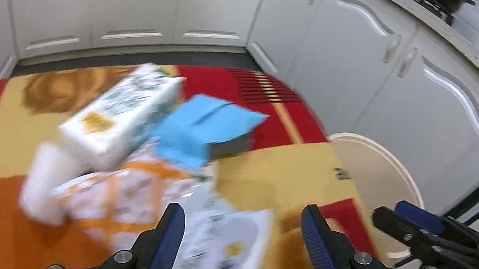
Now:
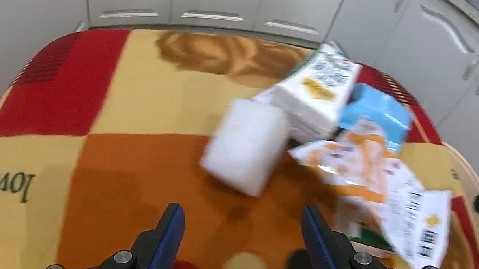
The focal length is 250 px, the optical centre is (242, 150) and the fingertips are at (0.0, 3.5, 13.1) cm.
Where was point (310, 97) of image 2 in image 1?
[84, 132]
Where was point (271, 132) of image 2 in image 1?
[52, 170]
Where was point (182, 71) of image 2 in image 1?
[35, 115]
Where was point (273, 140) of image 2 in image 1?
[57, 176]
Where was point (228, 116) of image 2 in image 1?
[35, 158]
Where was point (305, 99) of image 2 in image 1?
[77, 136]
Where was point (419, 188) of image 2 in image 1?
[225, 209]
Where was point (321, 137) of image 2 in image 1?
[99, 169]
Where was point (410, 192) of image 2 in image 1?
[208, 216]
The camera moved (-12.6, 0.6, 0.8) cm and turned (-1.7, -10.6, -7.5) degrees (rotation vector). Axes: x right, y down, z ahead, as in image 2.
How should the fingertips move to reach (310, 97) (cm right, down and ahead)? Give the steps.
Match in image 1: (84, 132)
Lens distortion: too large to triangulate
Depth by eye ≈ 16.2 cm
Right of the camera ≈ 4.6 cm
Down from the camera ≈ -3.6 cm
From the fingertips = (right, down, depth) - fingertips = (4.6, -3.6, 16.2) - (0.0, 3.5, 13.1) = (4.6, -7.1, 3.1) cm
If I closed now, would that point be between the fingertips? no
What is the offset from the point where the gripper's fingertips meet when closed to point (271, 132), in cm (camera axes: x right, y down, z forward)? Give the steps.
Match in image 1: (52, 170)
Lens distortion: too large to triangulate
Depth by eye ≈ 15.9 cm
Right of the camera = (x - centre x) * depth / focal length = (271 - 242) * 15.9 / 250 = 1.8 cm
Down from the camera = (y - centre y) * depth / focal length = (132 - 150) * 15.9 / 250 = -1.1 cm
From the fingertips = (right, down, depth) - fingertips = (1.8, -1.1, 15.9) - (0.0, 3.5, 13.1) = (1.8, -4.6, 2.8) cm
If I closed now, would that point be between the fingertips? no
